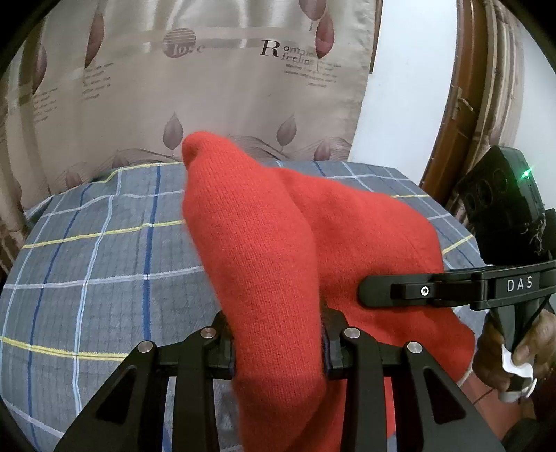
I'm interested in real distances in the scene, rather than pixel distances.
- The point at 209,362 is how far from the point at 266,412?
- 3.2 cm
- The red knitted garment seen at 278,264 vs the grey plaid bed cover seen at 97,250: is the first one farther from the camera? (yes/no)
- no
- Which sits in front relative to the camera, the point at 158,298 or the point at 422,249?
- the point at 422,249
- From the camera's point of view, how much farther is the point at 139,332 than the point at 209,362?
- 10.9 cm
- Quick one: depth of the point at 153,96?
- 35.3 cm
